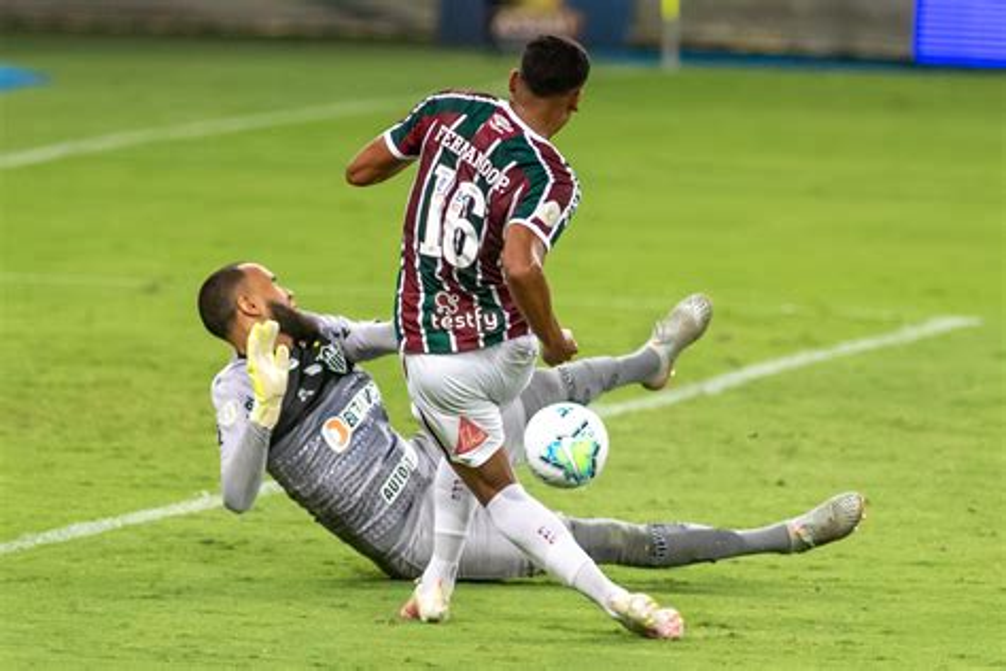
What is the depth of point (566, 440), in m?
18.531
